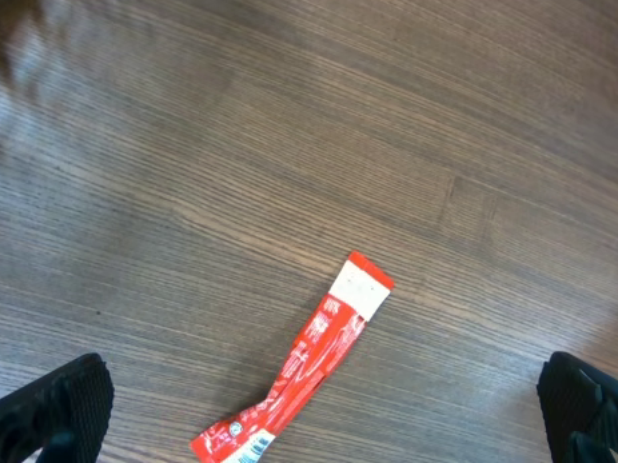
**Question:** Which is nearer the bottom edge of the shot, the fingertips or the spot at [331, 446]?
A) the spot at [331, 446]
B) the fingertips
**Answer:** A

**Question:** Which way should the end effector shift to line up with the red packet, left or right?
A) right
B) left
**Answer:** B

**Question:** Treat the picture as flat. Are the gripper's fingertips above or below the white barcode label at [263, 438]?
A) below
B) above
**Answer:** B

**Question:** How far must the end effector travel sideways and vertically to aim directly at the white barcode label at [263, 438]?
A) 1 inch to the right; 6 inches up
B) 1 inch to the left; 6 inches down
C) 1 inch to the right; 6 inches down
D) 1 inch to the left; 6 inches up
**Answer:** B

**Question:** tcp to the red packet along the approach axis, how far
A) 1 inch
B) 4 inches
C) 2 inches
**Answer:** B

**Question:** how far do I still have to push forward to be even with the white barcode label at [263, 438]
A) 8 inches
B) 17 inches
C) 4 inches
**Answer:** C

